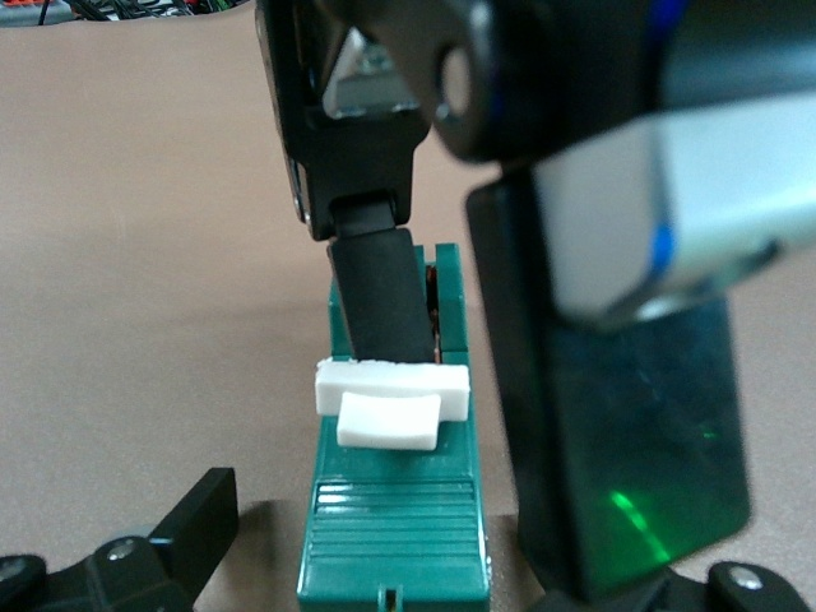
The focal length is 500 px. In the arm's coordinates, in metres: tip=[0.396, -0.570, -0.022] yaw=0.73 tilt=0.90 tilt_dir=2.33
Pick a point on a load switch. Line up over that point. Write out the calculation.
Load switch: pixel (397, 528)
Spot straight below the gripper: (380, 498)
Error right in the image ≈ 0.009 m
Error up in the image ≈ -0.027 m
Image right, in the arm's axes = (cos(yaw), sin(yaw)) = (cos(0.73), sin(0.73)) = (0.745, 0.667)
Image up, in the arm's axes = (-sin(yaw), cos(yaw)) = (-0.667, 0.745)
Move = error right × image right + error up × image up = 0.009 × (0.745, 0.667) + (-0.027) × (-0.667, 0.745) = (0.025, -0.014) m
Target = tip + move = (0.396, -0.570) + (0.025, -0.014) = (0.421, -0.584) m
Distance to move = √(0.025² + (-0.014)²) = 0.029 m
Already lined up (within 0.02 m)? 0.029 ≥ 0.02, so no
